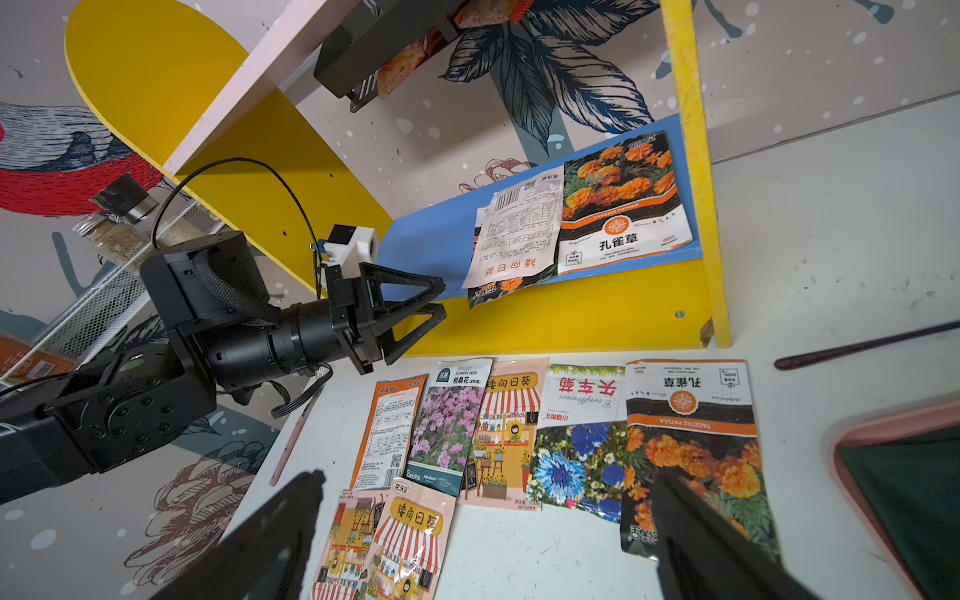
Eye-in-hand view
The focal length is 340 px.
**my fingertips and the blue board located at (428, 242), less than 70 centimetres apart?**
Yes

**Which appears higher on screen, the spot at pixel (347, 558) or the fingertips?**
The fingertips

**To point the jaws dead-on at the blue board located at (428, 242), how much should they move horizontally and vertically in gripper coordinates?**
Left: 8.6 centimetres, down: 7.4 centimetres

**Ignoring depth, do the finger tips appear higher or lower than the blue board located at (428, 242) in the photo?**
Lower

